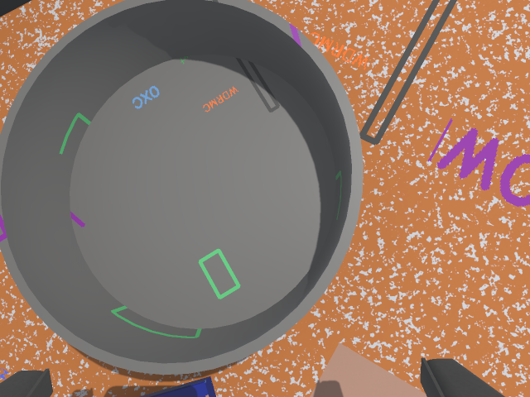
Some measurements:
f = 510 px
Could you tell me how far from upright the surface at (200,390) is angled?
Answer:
89 degrees
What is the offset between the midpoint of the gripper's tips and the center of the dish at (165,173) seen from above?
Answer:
6 cm
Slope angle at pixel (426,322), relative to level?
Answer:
0 degrees
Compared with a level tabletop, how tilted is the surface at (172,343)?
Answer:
78 degrees
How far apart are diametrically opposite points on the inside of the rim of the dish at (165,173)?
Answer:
12 cm
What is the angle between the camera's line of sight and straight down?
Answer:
12 degrees
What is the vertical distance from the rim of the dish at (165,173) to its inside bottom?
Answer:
3 cm
